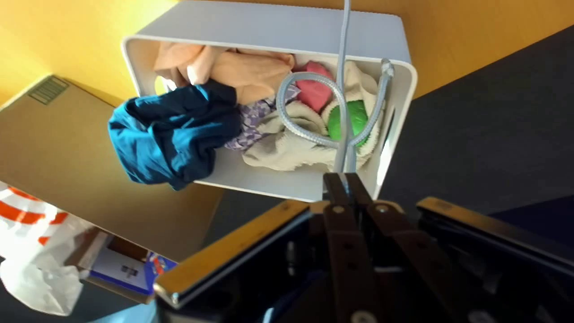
Prompt: If something struck the blue cloth located at [168, 128] on its right as seen in the photo, would the blue cloth located at [168, 128] move toward the edge or the middle of the frame?
Response: The edge

Prompt: The blue cloth located at [168, 128] would end up on which side, right or left, if the picture were turned through 360°?
Response: Left

